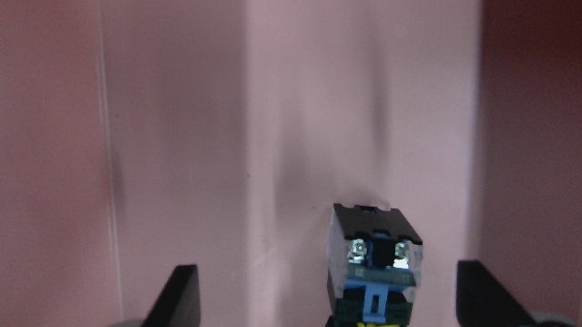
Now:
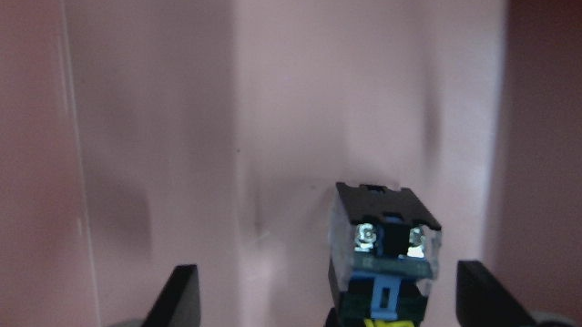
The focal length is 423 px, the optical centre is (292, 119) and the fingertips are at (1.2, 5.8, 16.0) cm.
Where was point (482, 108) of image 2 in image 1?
[460, 138]
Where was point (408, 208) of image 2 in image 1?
[395, 225]
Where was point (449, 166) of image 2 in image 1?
[433, 188]
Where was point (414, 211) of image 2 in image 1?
[400, 228]
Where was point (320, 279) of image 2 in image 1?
[320, 287]
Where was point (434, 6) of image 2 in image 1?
[416, 52]
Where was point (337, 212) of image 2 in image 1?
[334, 229]
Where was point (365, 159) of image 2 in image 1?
[359, 184]
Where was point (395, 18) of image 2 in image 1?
[382, 63]
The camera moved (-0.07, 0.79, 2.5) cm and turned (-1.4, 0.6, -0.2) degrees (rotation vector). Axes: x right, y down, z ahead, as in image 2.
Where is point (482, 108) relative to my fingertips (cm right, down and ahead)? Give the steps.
Match in image 1: (460, 138)
Lens distortion: small
Corrected for the turn = (460, 138) rotated by (1.4, -0.6, 0.2) degrees = (455, 128)
Shift in x = 455 − 482 = -27 px
Pixels from centre = 455 − 292 = 163 px
Depth = (focal length × move right − pixels from centre × move ahead) / shift = (423 × (-0.07) − 163 × 2.5) / (-27) = (-29.61 − 407.5) / (-27) = -437.11 / (-27) = 16.2 cm
Right of the camera = (x − centre x) × depth / focal length = (482 − 292) × 16.2 / 423 = 7.3 cm
Down from the camera = (y − centre y) × depth / focal length = (108 − 119) × 16.2 / 423 = -0.4 cm
From the fingertips = (right, down, depth) − fingertips = (7.3, -0.4, 16.2) − (1.2, 5.8, 16.0) = (6.1, -6.2, 0.2) cm
Between the fingers? no
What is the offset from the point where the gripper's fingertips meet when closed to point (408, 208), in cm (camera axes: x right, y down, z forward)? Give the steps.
Match in image 1: (395, 225)
Lens distortion: small
Corrected for the turn = (395, 225) rotated by (1.4, -0.6, 0.2) degrees = (389, 214)
Shift in x = 389 − 408 = -19 px
Pixels from centre = 389 − 292 = 97 px
Depth = (focal length × move right − pixels from centre × move ahead) / shift = (423 × (-0.07) − 97 × 2.5) / (-19) = (-29.61 − 242.5) / (-19) = -272.11 / (-19) = 14.3 cm
Right of the camera = (x − centre x) × depth / focal length = (408 − 292) × 14.3 / 423 = 3.9 cm
Down from the camera = (y − centre y) × depth / focal length = (208 − 119) × 14.3 / 423 = 3.0 cm
From the fingertips = (right, down, depth) − fingertips = (3.9, 3.0, 14.3) − (1.2, 5.8, 16.0) = (2.7, -2.8, -1.7) cm
Between the fingers? no
